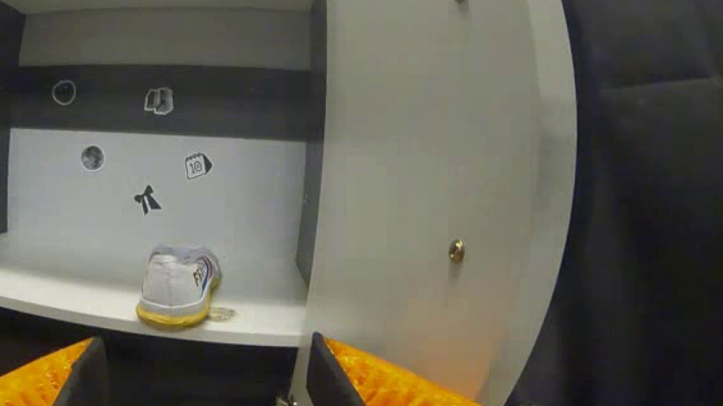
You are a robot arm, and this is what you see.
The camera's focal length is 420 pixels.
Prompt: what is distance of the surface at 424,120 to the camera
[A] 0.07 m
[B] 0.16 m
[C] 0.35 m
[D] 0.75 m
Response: B

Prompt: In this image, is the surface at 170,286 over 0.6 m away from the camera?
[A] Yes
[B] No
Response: B

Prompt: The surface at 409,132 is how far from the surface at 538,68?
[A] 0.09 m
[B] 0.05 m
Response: A

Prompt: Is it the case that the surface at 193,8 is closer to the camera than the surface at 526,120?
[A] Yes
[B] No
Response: B

